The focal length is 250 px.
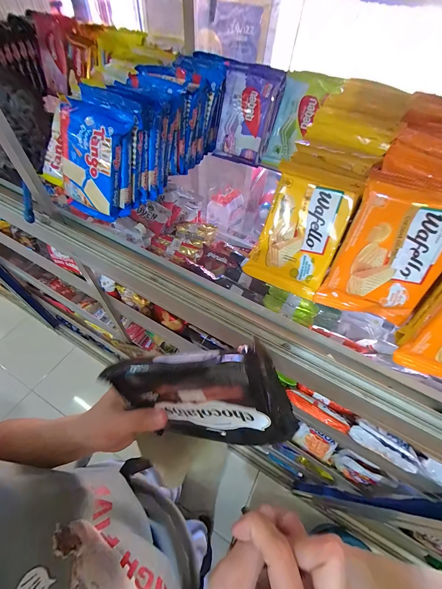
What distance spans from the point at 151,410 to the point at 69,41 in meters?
0.829

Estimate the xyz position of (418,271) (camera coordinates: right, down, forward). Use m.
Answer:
(0.191, -0.022, 0.240)

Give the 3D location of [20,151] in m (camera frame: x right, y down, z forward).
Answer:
(-0.268, -0.191, 0.332)

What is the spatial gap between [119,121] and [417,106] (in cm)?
39.3

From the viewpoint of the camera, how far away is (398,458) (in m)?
0.363

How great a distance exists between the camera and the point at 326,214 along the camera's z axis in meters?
0.280

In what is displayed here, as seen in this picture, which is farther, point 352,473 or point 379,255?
point 352,473

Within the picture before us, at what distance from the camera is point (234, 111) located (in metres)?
0.450

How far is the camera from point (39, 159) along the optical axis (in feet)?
1.420

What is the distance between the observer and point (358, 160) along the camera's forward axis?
27.9cm

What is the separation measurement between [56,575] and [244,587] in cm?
13.9

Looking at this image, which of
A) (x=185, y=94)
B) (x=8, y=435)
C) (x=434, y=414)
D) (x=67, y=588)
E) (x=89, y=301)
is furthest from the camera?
(x=89, y=301)

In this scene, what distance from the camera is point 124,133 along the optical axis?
0.321m

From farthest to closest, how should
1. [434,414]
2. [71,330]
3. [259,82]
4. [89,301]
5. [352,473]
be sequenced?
[71,330], [89,301], [352,473], [259,82], [434,414]

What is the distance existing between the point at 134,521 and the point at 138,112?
1.622 feet

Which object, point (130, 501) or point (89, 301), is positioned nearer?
point (130, 501)

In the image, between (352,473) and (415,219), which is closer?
(415,219)

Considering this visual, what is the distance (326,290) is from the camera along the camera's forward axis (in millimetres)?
289

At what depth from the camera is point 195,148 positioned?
0.451 m

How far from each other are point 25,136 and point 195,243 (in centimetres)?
36.3

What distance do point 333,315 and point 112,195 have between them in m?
0.676

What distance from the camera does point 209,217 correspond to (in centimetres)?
74.5

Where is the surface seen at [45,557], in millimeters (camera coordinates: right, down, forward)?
(-127, 190, 180)
